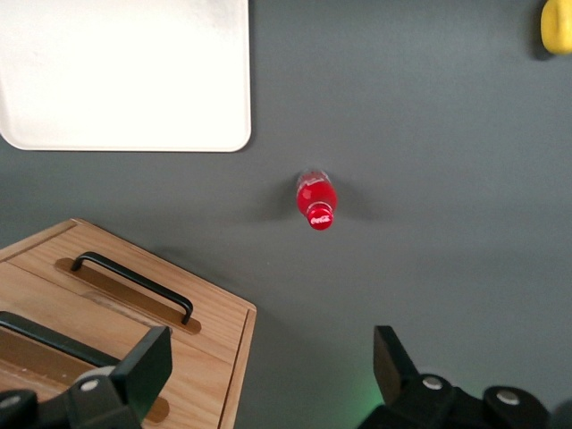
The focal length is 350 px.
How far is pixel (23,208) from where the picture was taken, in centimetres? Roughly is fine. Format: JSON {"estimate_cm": 55}
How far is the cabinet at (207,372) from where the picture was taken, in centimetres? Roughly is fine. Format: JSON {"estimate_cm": 41}
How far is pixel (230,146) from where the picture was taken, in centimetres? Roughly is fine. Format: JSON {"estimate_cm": 52}
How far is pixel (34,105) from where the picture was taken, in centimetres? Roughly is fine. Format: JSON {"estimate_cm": 51}
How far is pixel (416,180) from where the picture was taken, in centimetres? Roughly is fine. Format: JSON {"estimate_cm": 54}
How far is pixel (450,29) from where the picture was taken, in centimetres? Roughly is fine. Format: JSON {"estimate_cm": 48}
